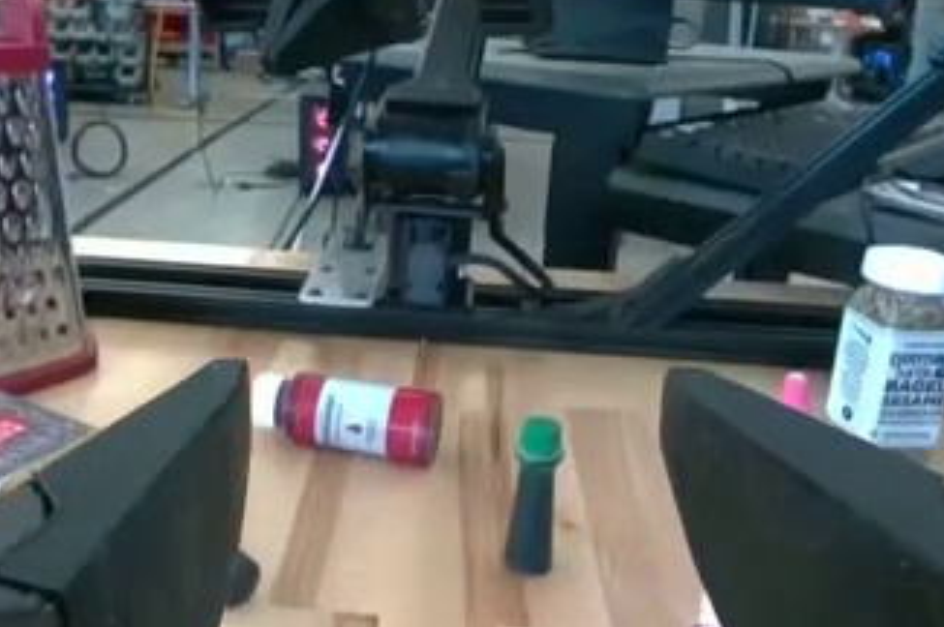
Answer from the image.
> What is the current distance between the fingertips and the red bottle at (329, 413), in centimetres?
36.5 cm
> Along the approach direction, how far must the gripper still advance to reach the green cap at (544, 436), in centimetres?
22.8 cm
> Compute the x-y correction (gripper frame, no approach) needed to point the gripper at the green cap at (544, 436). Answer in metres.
0.057 m right, 0.147 m down
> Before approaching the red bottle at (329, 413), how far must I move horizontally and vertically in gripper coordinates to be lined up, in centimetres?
3.4 cm left, 18.6 cm down
